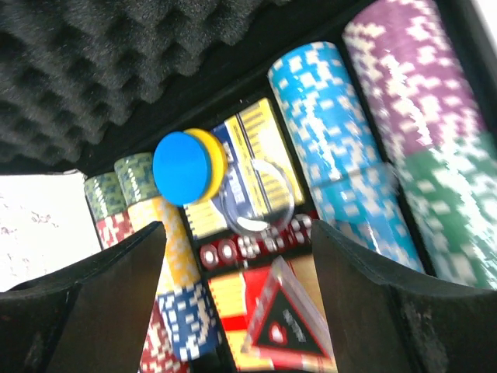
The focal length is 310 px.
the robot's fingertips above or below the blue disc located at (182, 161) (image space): below
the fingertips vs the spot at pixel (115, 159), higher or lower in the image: lower
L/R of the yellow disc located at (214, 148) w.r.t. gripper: left
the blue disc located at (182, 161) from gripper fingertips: 79mm
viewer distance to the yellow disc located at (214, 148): 198mm
